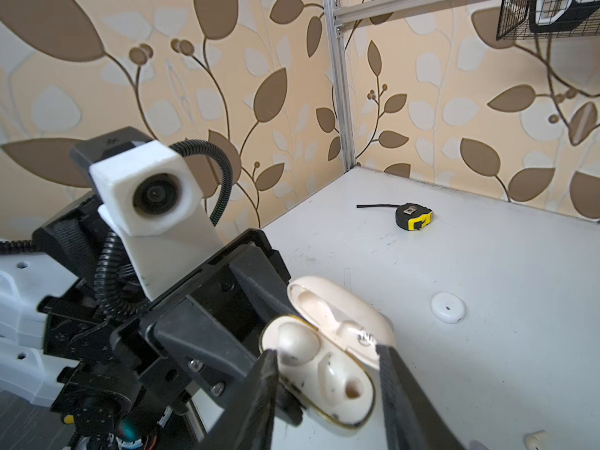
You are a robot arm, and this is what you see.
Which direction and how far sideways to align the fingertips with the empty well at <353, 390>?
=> right by 1.0 centimeters
